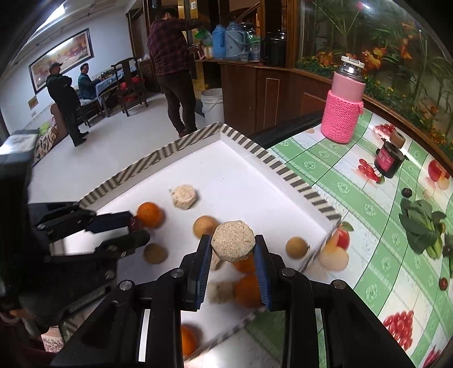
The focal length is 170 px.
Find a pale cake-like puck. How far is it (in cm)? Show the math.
Pixel: (233, 239)
Endpoints: (226, 221), (239, 260)
Apparent size = √((239 - 226)² + (260 - 221)²) = 41 px
Physical size ≈ 2.8 cm
Distance = focal length · physical size / apparent size = 170 · 2.8 / 41 = 11.6 cm
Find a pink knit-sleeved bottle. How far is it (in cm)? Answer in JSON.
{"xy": [343, 109], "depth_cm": 25.0}
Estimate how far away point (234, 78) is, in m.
1.21
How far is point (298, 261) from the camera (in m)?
0.17
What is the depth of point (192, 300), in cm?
6.5
